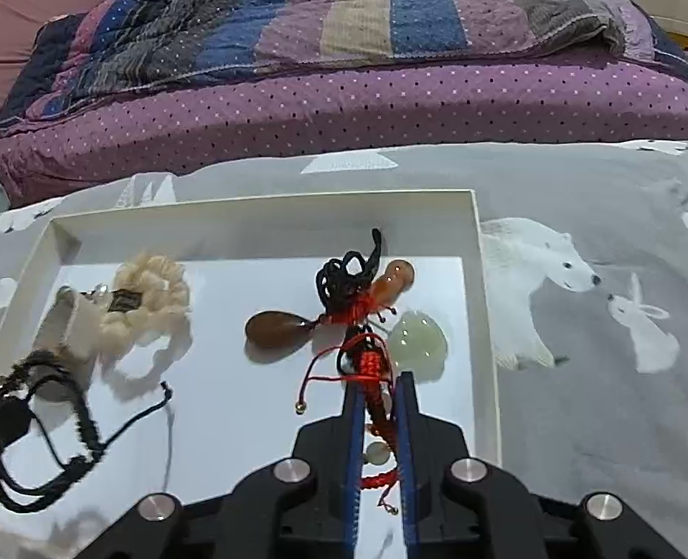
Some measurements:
How much farther the spot at 553,63 is than the spot at 92,479 from the camera: 58.0 cm.
